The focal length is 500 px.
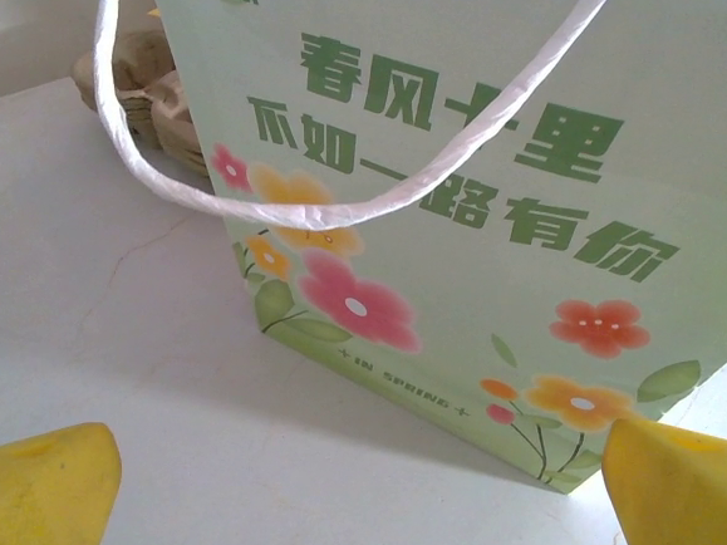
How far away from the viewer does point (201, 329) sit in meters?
0.330

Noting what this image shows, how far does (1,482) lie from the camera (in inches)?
2.68

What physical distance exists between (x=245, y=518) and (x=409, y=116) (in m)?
0.225

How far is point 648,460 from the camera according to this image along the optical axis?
0.082 metres

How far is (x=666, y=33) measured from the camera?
0.092 metres

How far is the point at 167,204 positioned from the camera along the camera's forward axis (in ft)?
1.326

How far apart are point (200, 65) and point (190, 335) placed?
0.667 feet

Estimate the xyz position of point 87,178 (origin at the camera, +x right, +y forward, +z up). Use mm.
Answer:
(-242, 423, 82)

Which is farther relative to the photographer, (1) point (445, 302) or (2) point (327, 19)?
(1) point (445, 302)

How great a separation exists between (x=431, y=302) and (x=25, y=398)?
0.263 meters

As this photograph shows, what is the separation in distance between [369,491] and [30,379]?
0.728 feet

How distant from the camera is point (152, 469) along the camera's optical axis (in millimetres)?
273

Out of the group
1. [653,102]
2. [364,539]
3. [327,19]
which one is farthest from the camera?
[364,539]

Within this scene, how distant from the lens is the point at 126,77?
444 mm

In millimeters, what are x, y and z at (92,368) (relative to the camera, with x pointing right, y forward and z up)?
(-173, 310, -61)

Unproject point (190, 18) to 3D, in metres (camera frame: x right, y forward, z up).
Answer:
(-0.056, 0.155, 0.082)

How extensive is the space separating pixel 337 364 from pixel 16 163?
36.1cm

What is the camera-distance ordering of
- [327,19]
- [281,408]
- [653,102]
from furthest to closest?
1. [281,408]
2. [327,19]
3. [653,102]

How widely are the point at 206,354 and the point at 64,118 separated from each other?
328 millimetres

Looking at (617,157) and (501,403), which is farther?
(501,403)

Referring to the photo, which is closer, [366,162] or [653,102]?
[653,102]

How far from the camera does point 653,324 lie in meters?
0.149

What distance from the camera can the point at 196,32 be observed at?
0.517 ft
